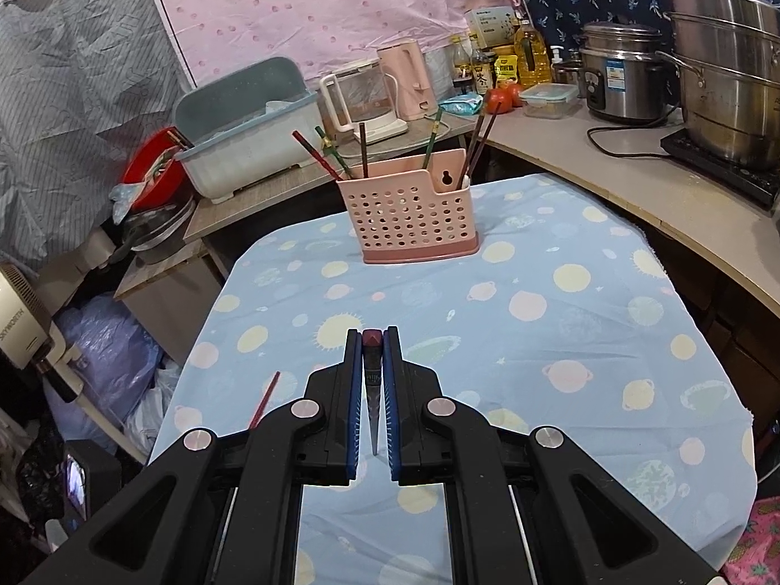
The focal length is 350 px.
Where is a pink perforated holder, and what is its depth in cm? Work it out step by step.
Position in the image: (411, 223)
Edge pixels: (350, 219), (471, 200)
Size in the image = √((471 − 350)² + (219 − 200)²) = 122 px
Actual size ≈ 18.4 cm
Depth = focal length × actual size / size in the image = 350 × 18.4 / 122 = 52.8 cm
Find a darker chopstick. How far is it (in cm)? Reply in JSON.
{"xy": [373, 383], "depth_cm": 12.1}
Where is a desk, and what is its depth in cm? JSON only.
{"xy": [596, 327], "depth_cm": 33.4}
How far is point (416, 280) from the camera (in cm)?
50.3
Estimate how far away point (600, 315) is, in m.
0.34
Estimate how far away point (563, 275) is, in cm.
41.6
